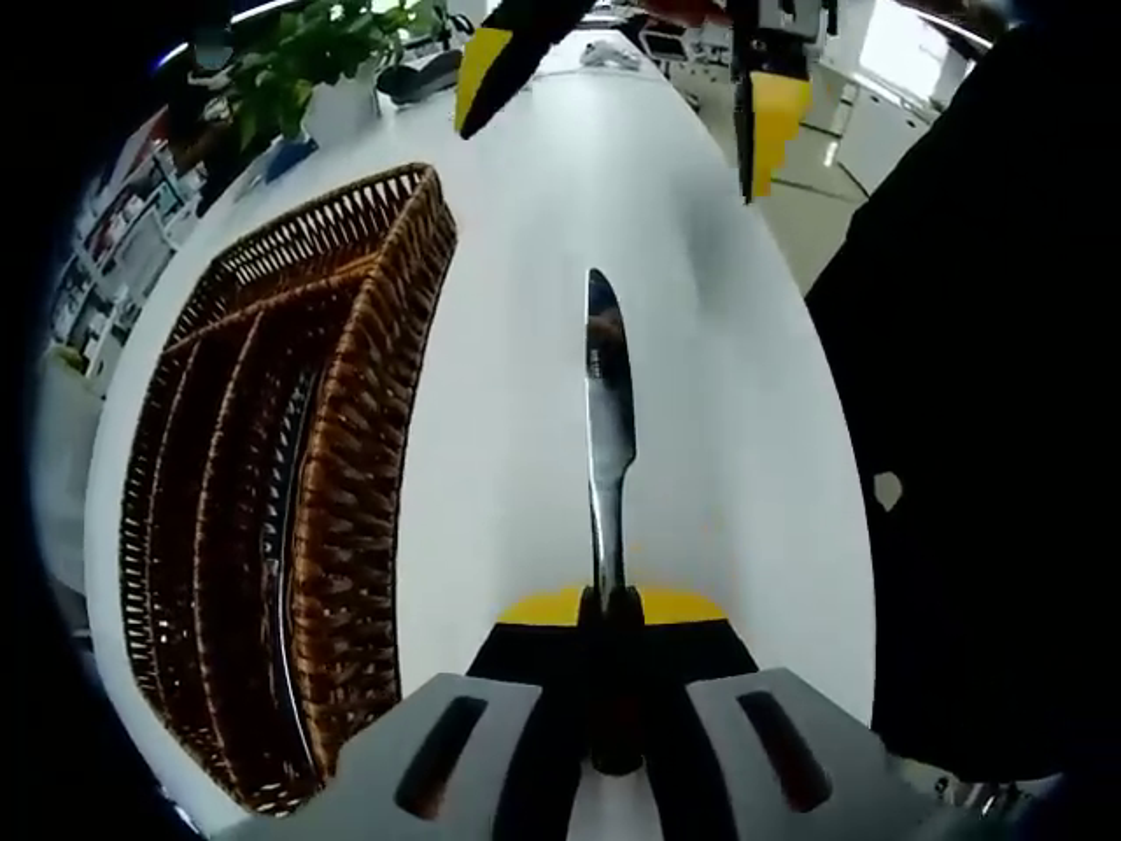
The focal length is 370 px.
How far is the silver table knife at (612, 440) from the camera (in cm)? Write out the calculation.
Actual size ≈ 1.7 cm
Edge pixels: (589, 441), (635, 440)
Apparent size = √((635 - 589)² + (441 - 440)²) = 46 px
Depth = focal length · actual size / apparent size = 370 · 1.7 / 46 = 13.7 cm
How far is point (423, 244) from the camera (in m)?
0.15
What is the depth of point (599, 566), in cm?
11.7
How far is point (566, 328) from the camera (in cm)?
16.3
